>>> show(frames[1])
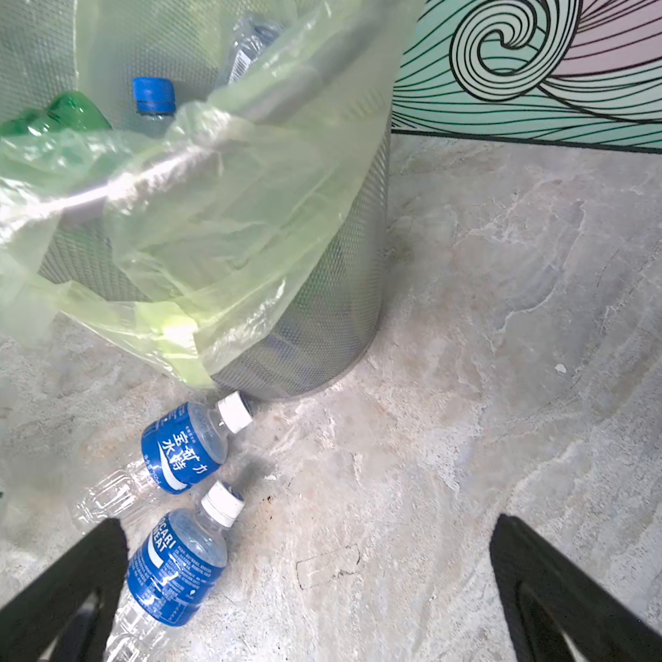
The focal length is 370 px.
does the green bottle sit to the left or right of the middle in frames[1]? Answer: Left.
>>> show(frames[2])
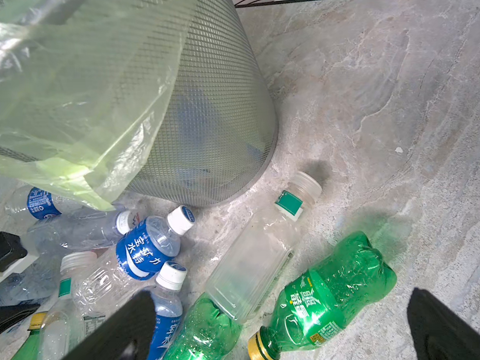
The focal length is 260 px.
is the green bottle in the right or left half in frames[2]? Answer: Right.
